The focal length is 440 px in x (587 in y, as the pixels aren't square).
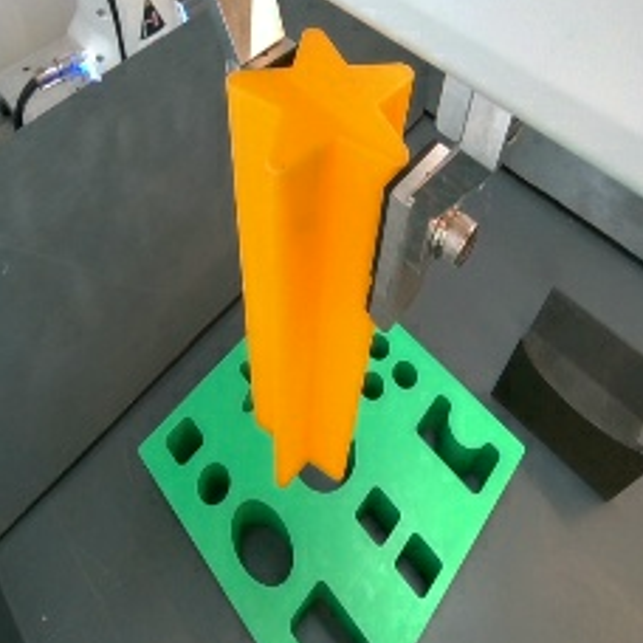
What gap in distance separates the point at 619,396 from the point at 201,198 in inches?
16.74

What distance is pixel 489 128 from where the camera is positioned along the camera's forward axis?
9.6cm

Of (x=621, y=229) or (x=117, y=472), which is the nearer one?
(x=117, y=472)

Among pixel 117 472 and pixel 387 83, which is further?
pixel 117 472

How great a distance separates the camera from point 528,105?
72mm

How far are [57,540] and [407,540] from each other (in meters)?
0.30

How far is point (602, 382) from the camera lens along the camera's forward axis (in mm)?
423

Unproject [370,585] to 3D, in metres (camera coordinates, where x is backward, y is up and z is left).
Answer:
(-0.319, -0.143, -0.035)

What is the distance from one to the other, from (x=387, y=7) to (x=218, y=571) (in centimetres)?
31.3

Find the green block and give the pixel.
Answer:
(373, 542)

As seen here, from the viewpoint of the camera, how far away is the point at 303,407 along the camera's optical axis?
0.18m

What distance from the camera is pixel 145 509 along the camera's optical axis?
38.6 centimetres

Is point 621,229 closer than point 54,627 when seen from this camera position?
No

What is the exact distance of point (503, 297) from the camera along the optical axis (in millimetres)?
500

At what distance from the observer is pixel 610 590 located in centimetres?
36.9

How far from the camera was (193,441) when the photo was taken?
0.40m

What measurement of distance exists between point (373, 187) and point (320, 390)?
0.08 meters

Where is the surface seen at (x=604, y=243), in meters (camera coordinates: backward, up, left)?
(-0.542, 0.069, -0.338)
